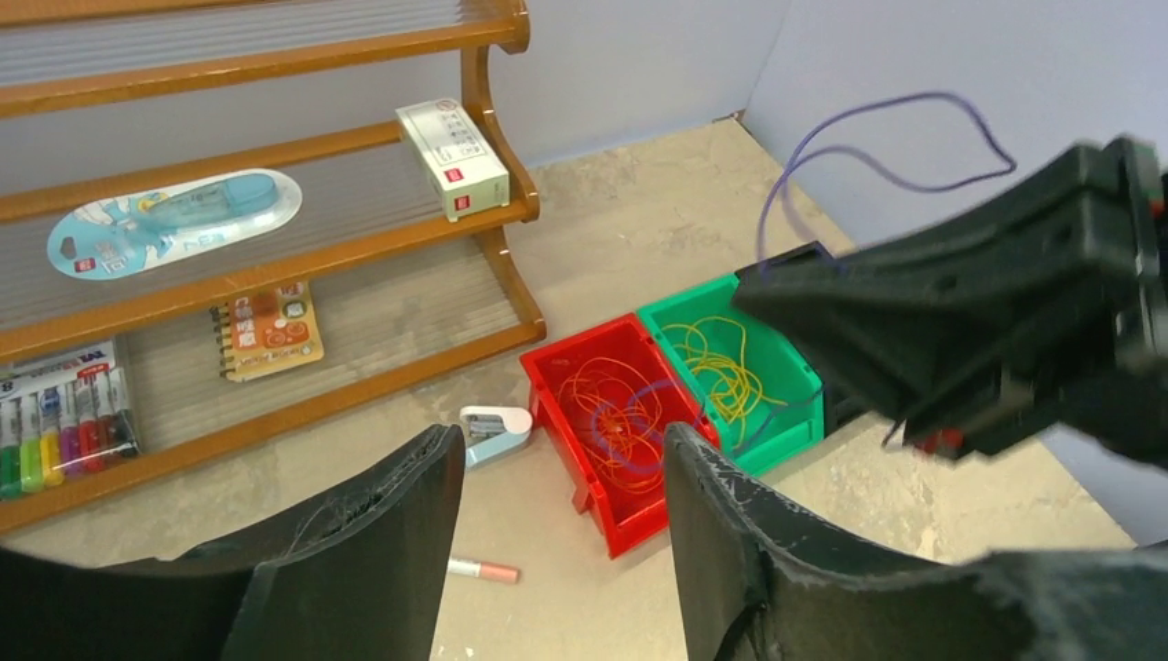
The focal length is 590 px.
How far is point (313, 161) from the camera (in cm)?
49.8
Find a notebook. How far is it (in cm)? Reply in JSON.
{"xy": [265, 322], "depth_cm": 54.8}
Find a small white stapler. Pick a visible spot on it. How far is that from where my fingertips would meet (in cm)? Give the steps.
Where the fingertips would meet: pixel (561, 436), depth ≈ 14.8 cm
Small white stapler: pixel (496, 423), depth ≈ 53.9 cm
Forward = object depth - fingertip depth = 53.9 - 14.8 = 39.1 cm
Right of the fingertips ≈ -8.0 cm
Down from the fingertips ≈ 5.4 cm
Total distance = √(forward² + right² + down²) = √(39.1² + (-8.0)² + 5.4²) = 40.3 cm
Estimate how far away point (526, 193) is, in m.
0.49
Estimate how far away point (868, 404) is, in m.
0.23
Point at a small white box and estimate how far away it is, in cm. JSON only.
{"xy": [464, 165], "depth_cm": 46.9}
